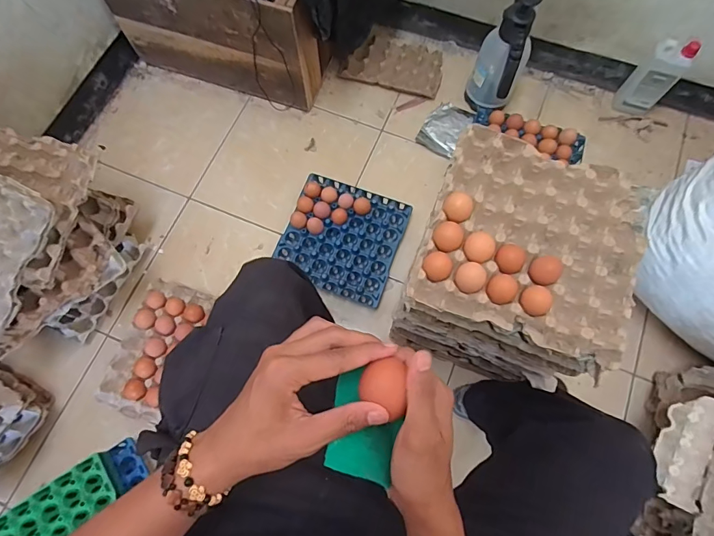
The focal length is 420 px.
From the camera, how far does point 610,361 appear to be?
573 millimetres

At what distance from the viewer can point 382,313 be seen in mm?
1065

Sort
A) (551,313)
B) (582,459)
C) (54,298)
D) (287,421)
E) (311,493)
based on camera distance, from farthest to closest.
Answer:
(54,298), (551,313), (582,459), (311,493), (287,421)

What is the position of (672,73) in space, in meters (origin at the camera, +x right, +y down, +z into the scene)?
(0.822, -0.506, 1.096)

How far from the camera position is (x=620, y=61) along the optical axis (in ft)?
3.86

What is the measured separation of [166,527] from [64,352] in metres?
0.91

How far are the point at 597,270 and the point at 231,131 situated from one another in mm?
1025

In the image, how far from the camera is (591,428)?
527mm

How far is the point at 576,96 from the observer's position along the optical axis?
49.74 inches

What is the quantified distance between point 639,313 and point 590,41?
0.75 meters

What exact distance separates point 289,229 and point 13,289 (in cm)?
57.4

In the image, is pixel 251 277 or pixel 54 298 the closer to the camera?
pixel 251 277

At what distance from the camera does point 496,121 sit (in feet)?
3.64

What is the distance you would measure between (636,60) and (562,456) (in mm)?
1139

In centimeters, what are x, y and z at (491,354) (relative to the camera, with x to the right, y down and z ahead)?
(25.4, 16.2, 79.1)

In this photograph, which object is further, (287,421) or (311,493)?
(311,493)

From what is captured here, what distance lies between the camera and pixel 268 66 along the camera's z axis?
114.5cm

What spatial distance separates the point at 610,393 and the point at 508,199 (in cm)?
68.0

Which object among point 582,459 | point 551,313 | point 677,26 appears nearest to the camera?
point 582,459

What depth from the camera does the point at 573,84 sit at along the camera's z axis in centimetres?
128.8

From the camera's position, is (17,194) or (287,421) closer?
(287,421)

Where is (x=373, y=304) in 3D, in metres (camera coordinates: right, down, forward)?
(0.041, 0.090, 1.034)

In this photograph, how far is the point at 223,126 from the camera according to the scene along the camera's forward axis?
122.9 centimetres
